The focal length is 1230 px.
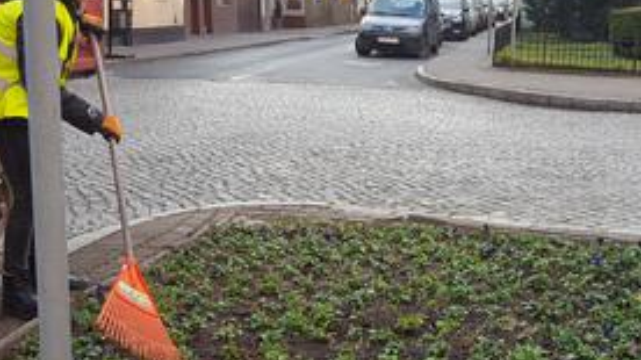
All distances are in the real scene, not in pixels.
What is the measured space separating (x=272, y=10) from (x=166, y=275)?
141 feet

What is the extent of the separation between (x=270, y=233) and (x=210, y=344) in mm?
2122

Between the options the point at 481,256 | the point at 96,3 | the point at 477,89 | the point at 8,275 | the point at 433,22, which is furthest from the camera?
the point at 433,22

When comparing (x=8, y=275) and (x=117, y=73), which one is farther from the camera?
(x=117, y=73)

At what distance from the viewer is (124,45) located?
2797 cm

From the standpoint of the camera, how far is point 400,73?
23768 millimetres

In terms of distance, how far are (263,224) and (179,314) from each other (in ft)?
6.74

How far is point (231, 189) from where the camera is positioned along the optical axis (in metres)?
9.30

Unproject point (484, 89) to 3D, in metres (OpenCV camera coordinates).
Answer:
(2.57, -1.42, 19.25)

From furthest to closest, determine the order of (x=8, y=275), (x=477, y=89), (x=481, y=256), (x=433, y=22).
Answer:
(x=433, y=22)
(x=477, y=89)
(x=481, y=256)
(x=8, y=275)

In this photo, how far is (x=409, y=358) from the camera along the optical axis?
16.0ft

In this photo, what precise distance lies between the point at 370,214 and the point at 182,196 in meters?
1.78

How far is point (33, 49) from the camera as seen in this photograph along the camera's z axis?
2.66m

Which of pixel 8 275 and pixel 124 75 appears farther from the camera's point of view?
pixel 124 75

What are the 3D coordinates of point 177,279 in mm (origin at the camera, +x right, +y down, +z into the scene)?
(-698, 491, 6085)

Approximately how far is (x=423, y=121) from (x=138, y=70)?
30.4 feet

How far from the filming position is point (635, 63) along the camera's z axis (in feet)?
75.7

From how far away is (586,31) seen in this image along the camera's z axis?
30.6 metres

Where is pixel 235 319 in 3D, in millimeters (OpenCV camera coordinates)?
(-371, 613, 5436)

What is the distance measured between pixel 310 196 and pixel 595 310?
388cm

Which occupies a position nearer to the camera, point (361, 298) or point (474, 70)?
point (361, 298)

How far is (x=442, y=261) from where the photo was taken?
21.2 ft

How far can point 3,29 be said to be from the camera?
529cm
